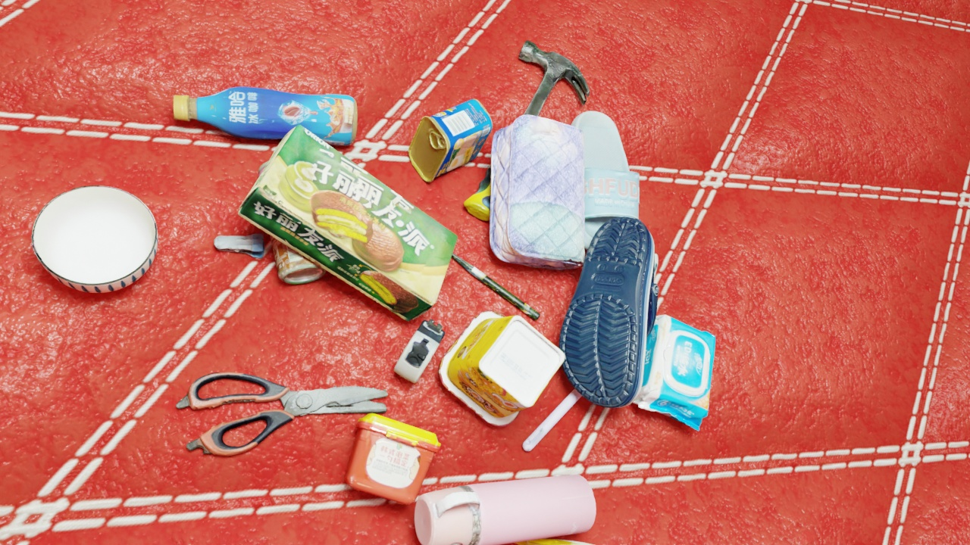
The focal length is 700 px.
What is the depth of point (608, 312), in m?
0.848
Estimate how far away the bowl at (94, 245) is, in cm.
75.3
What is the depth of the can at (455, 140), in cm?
92.9
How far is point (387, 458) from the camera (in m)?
0.713
